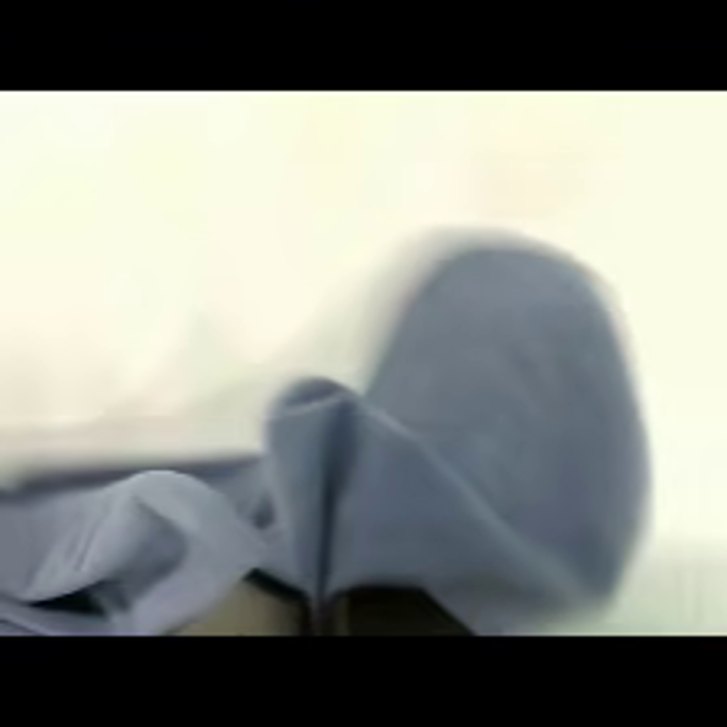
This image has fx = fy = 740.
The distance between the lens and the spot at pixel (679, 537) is 26.1 centimeters.
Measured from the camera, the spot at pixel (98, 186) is 36.3 centimeters away.
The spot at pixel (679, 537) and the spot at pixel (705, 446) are 3.3 centimeters apart.
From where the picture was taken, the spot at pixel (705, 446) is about 25.4 centimeters away.
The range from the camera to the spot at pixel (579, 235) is 26.2 centimeters.
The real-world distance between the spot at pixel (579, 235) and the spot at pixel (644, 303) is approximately 3.2 centimeters.
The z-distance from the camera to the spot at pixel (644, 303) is 25.6 centimeters.
